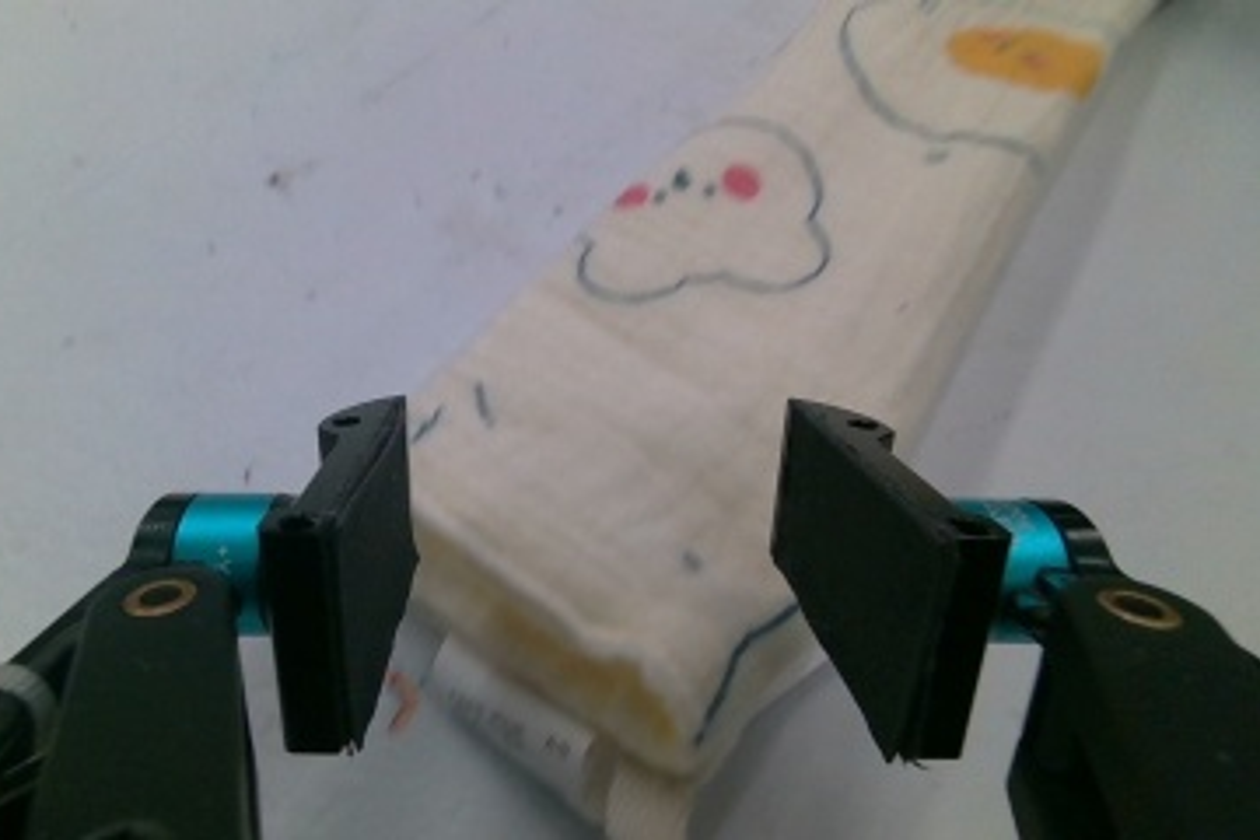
At its longest, the white care label @ (540,736) measures roughly 1.1 inches.
Relative to the camera, the white care label @ (540,736) sits at a depth of 4.5 inches.
The camera sees the cloth @ (834,187) at a depth of 6.4 inches.
